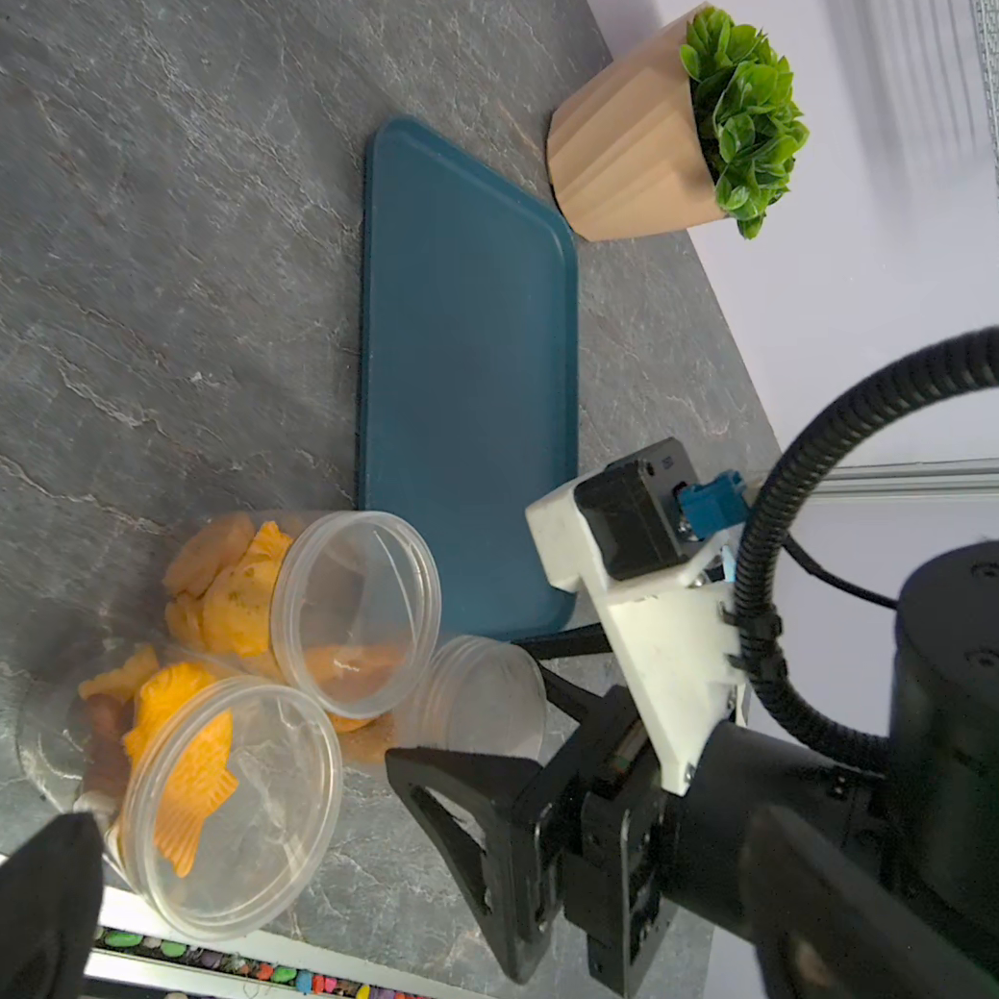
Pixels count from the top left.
Input: Sideways move to line up with the blue tray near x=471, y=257, please.
Output: right 0.045 m
Input: Sideways, where's the lid near x=375, y=653 compared to the fingertips?
Output: left 0.010 m
Input: Distance the end effector must still advance to draw even with the blue tray?
Output: about 0.392 m
Input: After a 0.2 m push forward along its pointing axis, is the end effector still shy of the lid near x=375, y=653?
Output: no
